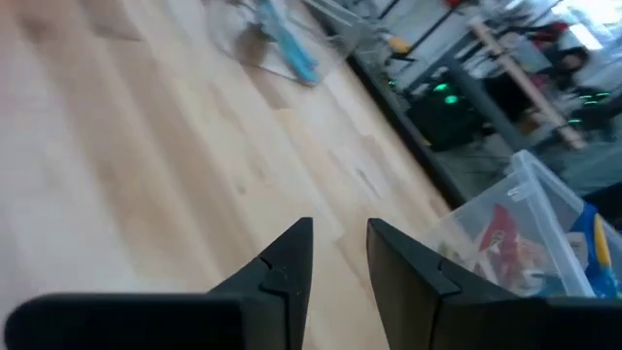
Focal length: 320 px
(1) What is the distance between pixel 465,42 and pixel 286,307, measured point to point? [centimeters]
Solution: Close to 328.0 cm.
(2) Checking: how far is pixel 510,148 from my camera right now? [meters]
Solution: 2.759 m.
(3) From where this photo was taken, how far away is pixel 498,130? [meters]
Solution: 2.688 m from the camera.
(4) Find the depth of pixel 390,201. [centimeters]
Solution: About 38.2 cm.
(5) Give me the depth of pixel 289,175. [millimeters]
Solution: Somewhere near 300 mm.
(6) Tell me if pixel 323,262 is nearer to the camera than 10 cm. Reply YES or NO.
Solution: NO
